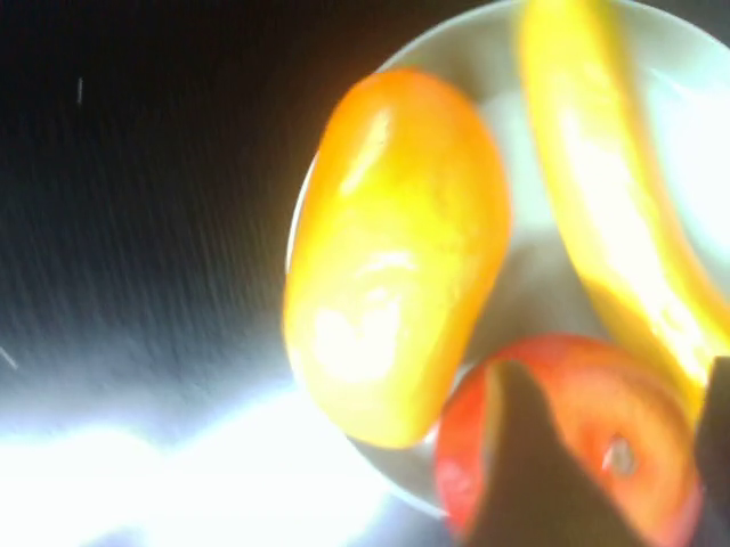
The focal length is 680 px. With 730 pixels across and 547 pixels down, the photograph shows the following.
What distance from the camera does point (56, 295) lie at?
8.49 inches

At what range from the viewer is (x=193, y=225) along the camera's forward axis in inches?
8.44

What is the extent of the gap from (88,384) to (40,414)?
0.060ft

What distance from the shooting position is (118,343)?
0.22 meters

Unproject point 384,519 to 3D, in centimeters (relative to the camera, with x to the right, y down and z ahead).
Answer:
(1.0, 8.1, 23.5)

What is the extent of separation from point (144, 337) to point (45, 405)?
3.9 centimetres

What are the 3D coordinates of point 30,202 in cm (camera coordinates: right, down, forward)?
(-9.9, -2.4, 21.0)

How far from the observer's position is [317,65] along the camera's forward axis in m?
0.21

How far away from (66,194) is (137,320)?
0.04 meters

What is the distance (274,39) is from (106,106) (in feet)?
0.18

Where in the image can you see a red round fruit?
[616,411]

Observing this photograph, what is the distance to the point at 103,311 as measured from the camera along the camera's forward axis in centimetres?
21.7

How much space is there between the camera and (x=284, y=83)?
209mm

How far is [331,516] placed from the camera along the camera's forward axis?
0.23 metres

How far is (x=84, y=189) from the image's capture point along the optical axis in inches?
8.30
